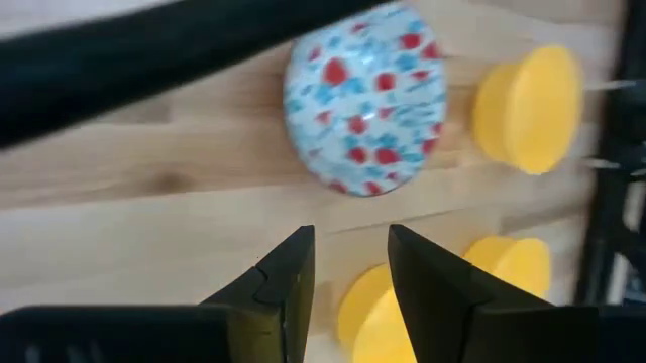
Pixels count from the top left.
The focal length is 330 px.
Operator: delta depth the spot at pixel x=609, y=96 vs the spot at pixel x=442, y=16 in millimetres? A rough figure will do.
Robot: 166
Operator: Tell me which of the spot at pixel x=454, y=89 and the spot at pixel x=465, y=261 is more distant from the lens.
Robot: spot at pixel x=454, y=89
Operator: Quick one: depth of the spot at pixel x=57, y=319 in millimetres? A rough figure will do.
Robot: 35
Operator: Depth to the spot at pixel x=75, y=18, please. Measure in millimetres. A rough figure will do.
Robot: 167
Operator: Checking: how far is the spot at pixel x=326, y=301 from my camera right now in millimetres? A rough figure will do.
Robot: 282
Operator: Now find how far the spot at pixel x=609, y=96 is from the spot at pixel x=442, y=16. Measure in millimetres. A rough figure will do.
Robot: 337
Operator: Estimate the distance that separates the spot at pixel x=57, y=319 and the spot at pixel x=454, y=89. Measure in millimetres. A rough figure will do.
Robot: 329
